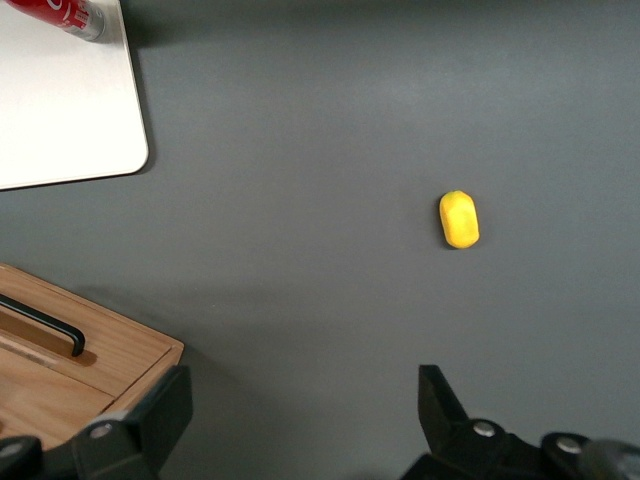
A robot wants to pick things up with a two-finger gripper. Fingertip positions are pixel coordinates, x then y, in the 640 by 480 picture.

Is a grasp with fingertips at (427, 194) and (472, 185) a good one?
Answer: No

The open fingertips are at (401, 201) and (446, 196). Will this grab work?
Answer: No

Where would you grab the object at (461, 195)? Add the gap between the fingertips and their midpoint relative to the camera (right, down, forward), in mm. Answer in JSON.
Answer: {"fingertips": [[433, 223], [477, 213]], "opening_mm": 64, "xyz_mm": [189, -31, 557]}

